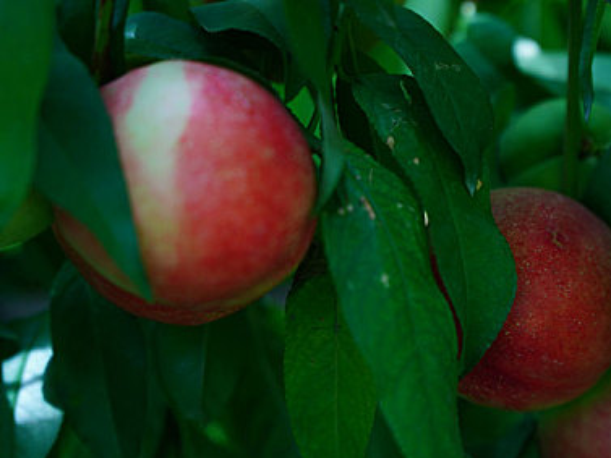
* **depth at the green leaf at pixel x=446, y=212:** 41.8 centimetres
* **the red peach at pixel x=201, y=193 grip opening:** 6.6 centimetres
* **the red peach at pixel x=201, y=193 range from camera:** 37.4 centimetres
